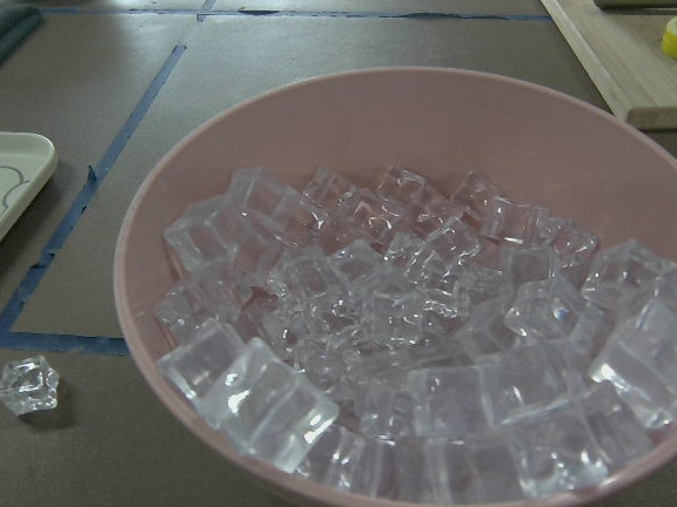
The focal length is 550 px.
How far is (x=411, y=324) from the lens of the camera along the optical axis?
20.6 cm

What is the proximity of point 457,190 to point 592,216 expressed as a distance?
0.197 ft

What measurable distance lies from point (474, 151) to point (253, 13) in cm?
37.5

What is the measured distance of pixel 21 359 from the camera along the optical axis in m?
0.265

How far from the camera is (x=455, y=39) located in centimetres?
49.0

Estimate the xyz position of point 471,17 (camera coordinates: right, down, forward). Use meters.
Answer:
(0.128, -0.227, 0.521)

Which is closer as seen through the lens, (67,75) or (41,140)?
(41,140)

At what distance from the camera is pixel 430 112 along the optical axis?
0.252m

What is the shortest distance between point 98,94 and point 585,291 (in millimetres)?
397

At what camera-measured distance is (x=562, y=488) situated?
0.129 m

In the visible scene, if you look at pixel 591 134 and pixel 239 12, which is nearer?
pixel 591 134

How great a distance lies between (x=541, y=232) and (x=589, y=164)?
0.112 ft

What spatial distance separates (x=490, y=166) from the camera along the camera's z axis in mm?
254

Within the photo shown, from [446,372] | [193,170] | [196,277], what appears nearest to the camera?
[446,372]

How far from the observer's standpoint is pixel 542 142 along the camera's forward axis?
9.30 inches

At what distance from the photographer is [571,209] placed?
23.6 centimetres

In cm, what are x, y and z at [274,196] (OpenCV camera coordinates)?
(-2.7, -2.4, 22.9)

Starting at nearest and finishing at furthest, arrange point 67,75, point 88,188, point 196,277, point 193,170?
point 196,277
point 193,170
point 88,188
point 67,75

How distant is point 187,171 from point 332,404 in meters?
0.119

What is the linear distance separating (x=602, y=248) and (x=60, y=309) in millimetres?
262

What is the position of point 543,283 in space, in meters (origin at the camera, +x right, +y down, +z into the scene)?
(0.077, 0.011, 0.205)

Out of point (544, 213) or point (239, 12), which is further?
point (239, 12)

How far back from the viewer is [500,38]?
48.9 centimetres
